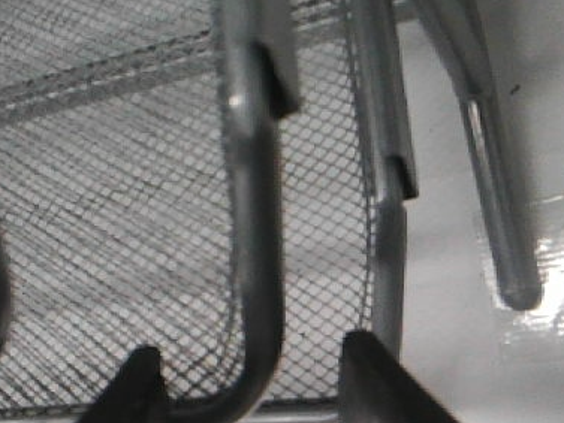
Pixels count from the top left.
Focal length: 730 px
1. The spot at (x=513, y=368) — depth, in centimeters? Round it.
20
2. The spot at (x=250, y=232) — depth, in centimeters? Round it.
10
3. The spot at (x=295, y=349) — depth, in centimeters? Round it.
23
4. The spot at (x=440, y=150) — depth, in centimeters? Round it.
22
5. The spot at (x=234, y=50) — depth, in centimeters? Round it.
9
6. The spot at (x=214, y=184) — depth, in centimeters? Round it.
25
